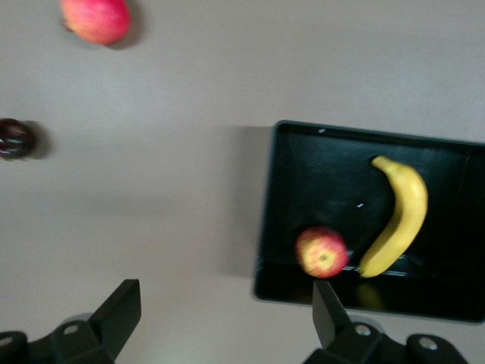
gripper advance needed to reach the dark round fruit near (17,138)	10.4 inches.
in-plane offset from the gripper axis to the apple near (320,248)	Right 4.6 inches, then down 1.9 inches.
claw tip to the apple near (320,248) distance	11.0 inches.
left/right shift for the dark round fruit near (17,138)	Left 12.5 inches.
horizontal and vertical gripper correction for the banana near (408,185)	Right 9.7 inches, then up 1.5 inches.
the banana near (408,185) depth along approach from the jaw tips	10.4 inches.
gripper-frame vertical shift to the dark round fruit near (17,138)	Up 4.2 inches.
